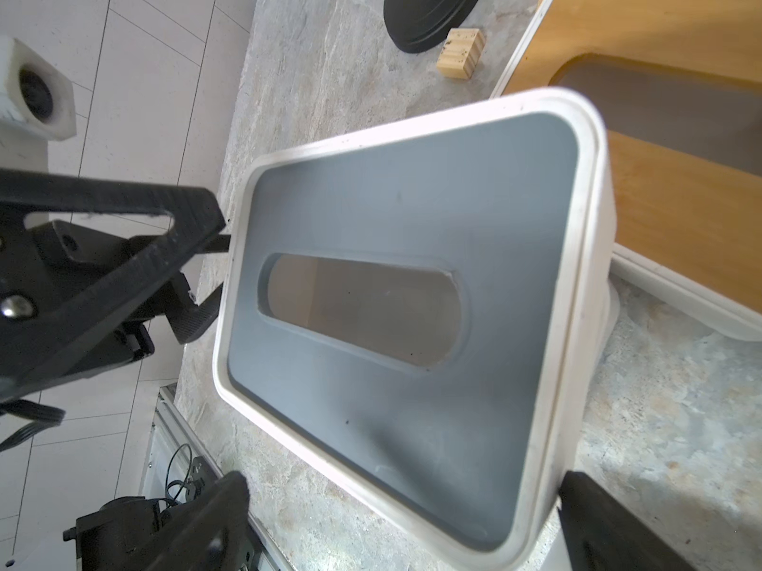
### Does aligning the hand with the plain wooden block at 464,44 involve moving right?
yes

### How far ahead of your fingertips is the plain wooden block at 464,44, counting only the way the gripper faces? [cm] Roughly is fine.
27 cm more.

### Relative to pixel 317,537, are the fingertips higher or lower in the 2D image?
The fingertips are higher in the 2D image.

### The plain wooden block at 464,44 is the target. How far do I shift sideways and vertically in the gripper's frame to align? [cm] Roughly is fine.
It's 5 cm to the right and 15 cm up in the gripper's frame.

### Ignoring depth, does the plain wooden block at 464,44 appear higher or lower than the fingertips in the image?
In the image, the plain wooden block at 464,44 appears higher than the fingertips.

